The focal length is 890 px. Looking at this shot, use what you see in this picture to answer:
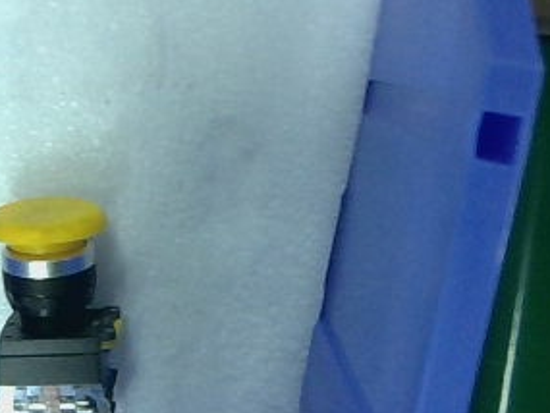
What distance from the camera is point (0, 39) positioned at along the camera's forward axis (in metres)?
0.283

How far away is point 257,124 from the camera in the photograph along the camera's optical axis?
0.968ft

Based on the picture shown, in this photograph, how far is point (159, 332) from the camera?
0.304 m

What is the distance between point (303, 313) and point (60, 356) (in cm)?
8.4

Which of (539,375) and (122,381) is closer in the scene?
(539,375)

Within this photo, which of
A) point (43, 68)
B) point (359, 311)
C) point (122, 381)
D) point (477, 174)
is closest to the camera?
point (477, 174)

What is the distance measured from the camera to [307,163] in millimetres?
298

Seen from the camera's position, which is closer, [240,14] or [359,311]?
[359,311]

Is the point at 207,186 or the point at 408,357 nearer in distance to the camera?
the point at 408,357

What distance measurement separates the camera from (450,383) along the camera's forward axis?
20.0 centimetres

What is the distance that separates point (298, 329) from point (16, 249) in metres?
0.100

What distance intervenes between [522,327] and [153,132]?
0.129 meters

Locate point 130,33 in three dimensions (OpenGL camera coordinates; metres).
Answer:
(-0.047, 0.056, -0.287)

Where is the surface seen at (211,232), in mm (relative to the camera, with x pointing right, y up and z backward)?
(-21, -9, -299)

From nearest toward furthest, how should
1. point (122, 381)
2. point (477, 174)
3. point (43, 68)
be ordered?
point (477, 174)
point (43, 68)
point (122, 381)

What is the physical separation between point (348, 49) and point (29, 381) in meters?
0.146

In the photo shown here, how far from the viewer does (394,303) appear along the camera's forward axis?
228mm

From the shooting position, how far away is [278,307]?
0.305 metres

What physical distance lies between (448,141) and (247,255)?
11.2 cm

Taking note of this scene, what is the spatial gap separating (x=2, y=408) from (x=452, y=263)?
0.512ft

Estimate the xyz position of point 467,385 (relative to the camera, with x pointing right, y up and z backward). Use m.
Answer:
(0.042, -0.039, -0.200)

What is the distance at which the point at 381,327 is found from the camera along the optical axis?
0.776 ft

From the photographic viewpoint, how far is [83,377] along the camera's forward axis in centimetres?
27.4
